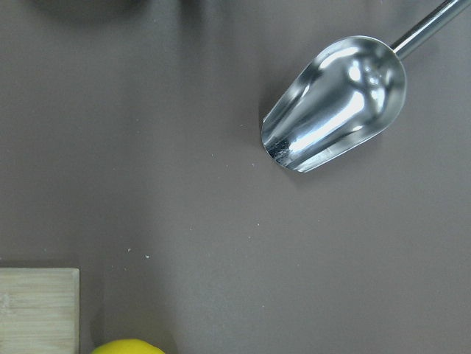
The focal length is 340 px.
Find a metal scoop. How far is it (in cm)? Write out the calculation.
Location: (335, 102)
Edges: (335, 42), (401, 109)
Apparent size = √((401 - 335)² + (109 - 42)²) = 94 px
Real size ≈ 9.2 cm
Depth = focal length · real size / apparent size = 340 · 9.2 / 94 = 33.3 cm
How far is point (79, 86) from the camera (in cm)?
33.8
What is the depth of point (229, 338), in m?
0.36
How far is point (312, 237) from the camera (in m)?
0.37
